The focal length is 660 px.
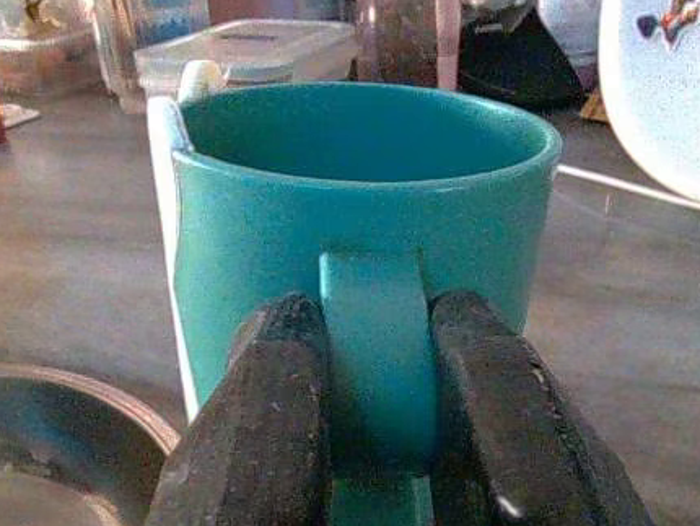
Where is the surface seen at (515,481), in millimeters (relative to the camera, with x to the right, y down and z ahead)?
(15, 20, 60)

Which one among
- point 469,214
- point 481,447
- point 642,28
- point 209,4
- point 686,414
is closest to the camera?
point 481,447

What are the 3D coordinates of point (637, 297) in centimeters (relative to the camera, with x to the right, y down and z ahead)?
(11.8, 1.4, 27.3)

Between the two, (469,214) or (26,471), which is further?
(26,471)

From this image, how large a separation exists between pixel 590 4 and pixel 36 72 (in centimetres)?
44.8

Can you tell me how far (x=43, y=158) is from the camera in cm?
46.0

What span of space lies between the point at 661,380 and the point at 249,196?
180 mm

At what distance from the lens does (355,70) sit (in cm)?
49.7

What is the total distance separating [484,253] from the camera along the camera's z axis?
0.11 metres

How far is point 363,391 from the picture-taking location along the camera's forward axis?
80 mm

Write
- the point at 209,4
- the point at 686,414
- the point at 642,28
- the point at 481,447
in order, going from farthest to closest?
the point at 209,4
the point at 642,28
the point at 686,414
the point at 481,447

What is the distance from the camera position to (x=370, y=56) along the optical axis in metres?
0.49

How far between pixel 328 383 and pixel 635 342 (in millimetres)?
198

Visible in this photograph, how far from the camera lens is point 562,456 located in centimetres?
6.2

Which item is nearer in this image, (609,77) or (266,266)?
(266,266)

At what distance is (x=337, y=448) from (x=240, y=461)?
21mm

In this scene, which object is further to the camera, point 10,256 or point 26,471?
point 10,256

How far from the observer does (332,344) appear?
0.08m

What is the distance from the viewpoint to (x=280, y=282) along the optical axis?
0.11m

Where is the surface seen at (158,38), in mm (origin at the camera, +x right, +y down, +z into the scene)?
(-155, -181, 539)

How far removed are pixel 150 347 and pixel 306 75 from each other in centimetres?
24.1

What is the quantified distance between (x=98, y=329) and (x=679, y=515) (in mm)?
213

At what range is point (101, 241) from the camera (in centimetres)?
34.0
